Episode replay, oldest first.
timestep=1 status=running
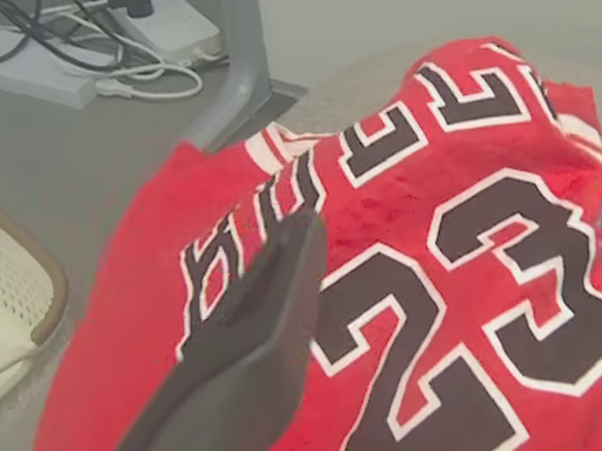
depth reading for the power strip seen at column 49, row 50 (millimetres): 1012
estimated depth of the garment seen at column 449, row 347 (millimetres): 170
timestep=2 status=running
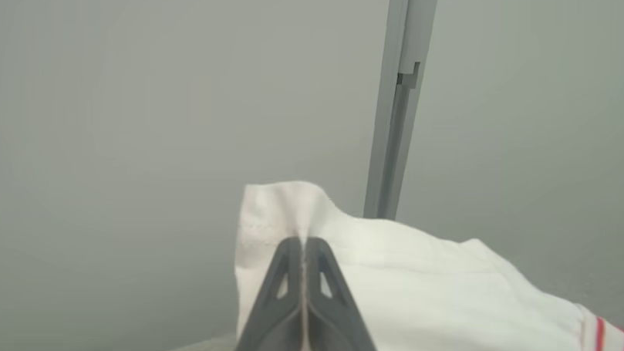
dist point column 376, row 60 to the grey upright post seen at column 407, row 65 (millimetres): 58
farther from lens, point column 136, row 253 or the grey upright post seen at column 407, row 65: grey upright post seen at column 407, row 65
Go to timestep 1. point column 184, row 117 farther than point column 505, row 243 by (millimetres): 766
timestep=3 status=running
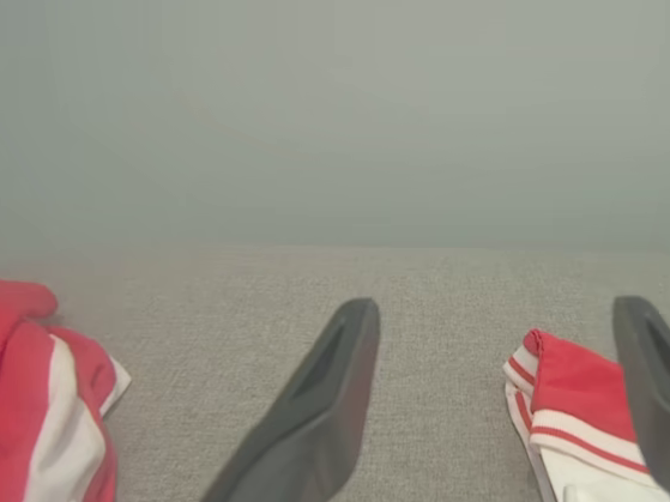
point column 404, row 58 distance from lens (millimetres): 622
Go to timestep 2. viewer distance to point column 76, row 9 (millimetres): 345
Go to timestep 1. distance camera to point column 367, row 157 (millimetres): 199
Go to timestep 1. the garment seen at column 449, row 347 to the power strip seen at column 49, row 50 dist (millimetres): 954
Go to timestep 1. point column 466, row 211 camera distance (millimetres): 194
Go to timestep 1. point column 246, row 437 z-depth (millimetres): 82
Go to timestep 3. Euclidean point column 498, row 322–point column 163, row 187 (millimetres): 498
